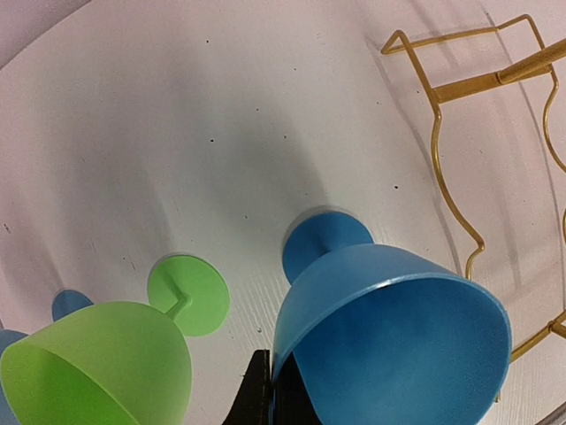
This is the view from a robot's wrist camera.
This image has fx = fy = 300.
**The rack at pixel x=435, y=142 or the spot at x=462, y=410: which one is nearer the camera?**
the spot at x=462, y=410

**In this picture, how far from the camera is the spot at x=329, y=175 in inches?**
About 9.1 inches from the camera.

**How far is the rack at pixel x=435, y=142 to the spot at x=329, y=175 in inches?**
roughly 3.5 inches

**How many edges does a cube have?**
A cube has 12 edges.

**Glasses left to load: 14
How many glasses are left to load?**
There are 14 glasses left to load.

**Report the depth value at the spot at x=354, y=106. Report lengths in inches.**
About 9.0 inches.

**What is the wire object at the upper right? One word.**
Rack

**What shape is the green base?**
A flat round disc

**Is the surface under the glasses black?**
No, the surface under the glasses is white.

